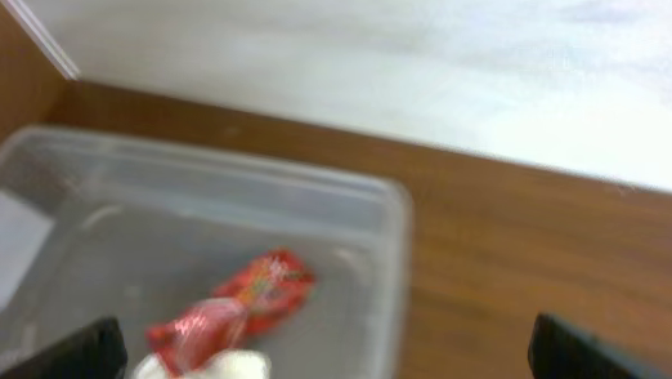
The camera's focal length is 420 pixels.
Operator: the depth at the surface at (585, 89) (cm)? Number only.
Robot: 31.6
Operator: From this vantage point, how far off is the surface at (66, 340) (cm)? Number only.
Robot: 7.8
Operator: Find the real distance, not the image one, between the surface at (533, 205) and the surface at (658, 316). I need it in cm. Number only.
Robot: 12.9
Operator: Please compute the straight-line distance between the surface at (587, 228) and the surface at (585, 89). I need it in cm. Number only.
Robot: 13.3
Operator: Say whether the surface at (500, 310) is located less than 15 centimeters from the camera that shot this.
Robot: no
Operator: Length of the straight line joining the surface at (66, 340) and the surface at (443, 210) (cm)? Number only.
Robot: 35.3
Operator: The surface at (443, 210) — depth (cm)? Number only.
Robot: 39.6
